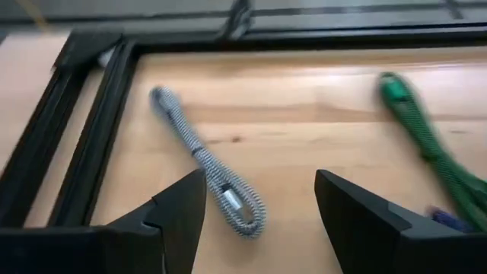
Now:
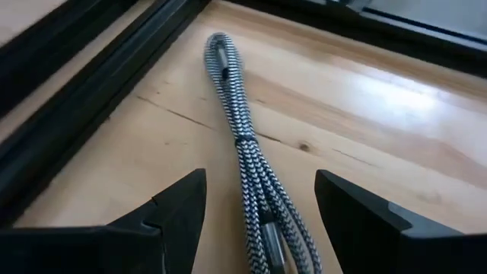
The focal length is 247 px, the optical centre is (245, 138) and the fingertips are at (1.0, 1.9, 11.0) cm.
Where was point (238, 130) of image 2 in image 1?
[191, 146]
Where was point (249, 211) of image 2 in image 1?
[213, 190]
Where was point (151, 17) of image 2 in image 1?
[104, 93]
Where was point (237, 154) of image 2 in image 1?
[196, 160]
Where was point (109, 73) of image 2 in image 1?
[94, 144]
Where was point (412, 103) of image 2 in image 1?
[301, 85]
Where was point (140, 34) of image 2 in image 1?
[101, 110]
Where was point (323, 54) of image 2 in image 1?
[234, 71]
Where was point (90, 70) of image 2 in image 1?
[82, 145]
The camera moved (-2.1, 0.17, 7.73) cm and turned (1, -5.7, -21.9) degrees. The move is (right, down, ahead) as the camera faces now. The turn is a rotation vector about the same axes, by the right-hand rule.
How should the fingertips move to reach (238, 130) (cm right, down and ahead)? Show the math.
Same point in image 1: (191, 146)
Lens distortion: small
Without the rotation = (191, 146) rotated by (-1, 5.7, 21.9) degrees = (216, 134)
Disparity in x = 216 - 238 = -22 px
Pixels from centre = 216 - 245 = -29 px
Depth = (focal length × move right - pixels from centre × move ahead) / disparity = (247 × (-2.1) - (-29) × 7.73) / (-22) = (-518.7 - (-224.17)) / (-22) = -294.53 / (-22) = 13.4 cm
Right of the camera = (x - centre x) × depth / focal length = (238 - 245) × 13.4 / 247 = -0.4 cm
Down from the camera = (y - centre y) × depth / focal length = (130 - 138) × 13.4 / 247 = -0.4 cm
Offset = (right, down, depth) - fingertips = (-0.4, -0.4, 13.4) - (1.0, 1.9, 11.0) = (-1.4, -2.3, 2.4) cm
Would the fingertips close on that exact spot? no
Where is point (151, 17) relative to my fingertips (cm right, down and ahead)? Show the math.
Same point in image 1: (104, 93)
Lens distortion: small
Without the rotation = (104, 93) rotated by (-1, 5.7, 21.9) degrees = (159, 57)
Disparity in y = 57 - 17 = 40 px
Pixels from centre = 57 - 138 = -81 px
Depth = (focal length × move down - pixels from centre × move ahead) / disparity = (247 × 0.17 - (-81) × 7.73) / 40 = (41.99 - (-626.13)) / 40 = 668.12 / 40 = 16.7 cm
Right of the camera = (x - centre x) × depth / focal length = (151 - 245) × 16.7 / 247 = -6.4 cm
Down from the camera = (y - centre y) × depth / focal length = (17 - 138) × 16.7 / 247 = -8.2 cm
Offset = (right, down, depth) - fingertips = (-6.4, -8.2, 16.7) - (1.0, 1.9, 11.0) = (-7.4, -10.1, 5.7) cm
Would the fingertips close on that exact spot? no
